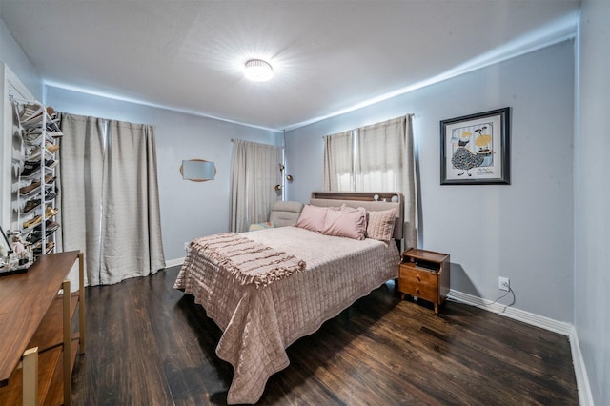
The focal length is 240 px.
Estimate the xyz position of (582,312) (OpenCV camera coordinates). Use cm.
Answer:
(185, 73, 158)

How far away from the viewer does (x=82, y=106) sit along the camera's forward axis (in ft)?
9.90

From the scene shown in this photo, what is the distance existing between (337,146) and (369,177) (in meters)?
0.77

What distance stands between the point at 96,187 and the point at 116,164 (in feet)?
1.23

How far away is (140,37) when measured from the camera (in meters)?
1.92

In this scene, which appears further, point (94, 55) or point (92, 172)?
point (92, 172)

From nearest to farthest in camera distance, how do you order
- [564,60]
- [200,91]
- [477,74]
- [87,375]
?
[87,375] < [564,60] < [477,74] < [200,91]

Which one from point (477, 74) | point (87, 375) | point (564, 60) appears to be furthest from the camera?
point (477, 74)

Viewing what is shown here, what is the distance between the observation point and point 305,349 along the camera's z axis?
1858 millimetres

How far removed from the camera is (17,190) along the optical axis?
199 centimetres

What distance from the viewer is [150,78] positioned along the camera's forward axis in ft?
8.61

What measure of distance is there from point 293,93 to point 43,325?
10.1 feet

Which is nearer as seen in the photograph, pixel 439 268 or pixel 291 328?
pixel 291 328

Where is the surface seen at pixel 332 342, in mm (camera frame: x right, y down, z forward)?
(222, 1144, 1941)

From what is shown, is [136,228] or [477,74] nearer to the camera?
[477,74]

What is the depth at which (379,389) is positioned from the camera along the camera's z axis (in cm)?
148

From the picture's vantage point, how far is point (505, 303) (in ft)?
7.55

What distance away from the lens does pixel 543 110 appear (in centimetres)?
207

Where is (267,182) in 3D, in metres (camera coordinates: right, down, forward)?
(-0.76, -0.41, 4.80)

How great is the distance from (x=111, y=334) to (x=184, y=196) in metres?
2.24

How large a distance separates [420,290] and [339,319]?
2.98ft

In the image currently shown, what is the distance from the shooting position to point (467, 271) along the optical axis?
8.31 feet

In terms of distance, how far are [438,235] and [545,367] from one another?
135 cm
